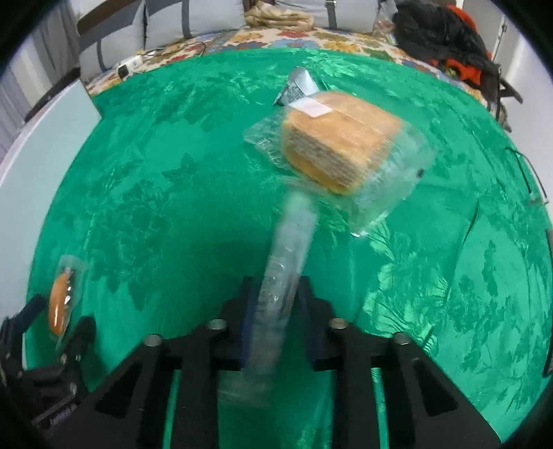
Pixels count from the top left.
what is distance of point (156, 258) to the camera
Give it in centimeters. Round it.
From the lens, point (156, 258) is about 14 centimeters away.
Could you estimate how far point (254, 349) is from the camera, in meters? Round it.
In this image, the depth of point (254, 349) is roughly 0.10 meters.
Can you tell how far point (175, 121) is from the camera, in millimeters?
Point (175, 121) lies at roughly 210 millimeters from the camera.
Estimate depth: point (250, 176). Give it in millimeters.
Point (250, 176) has a depth from the camera of 165 millimeters.
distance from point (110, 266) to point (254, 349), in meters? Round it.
The distance of point (110, 266) from point (254, 349) is about 0.13 meters.
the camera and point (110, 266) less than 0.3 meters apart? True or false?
true
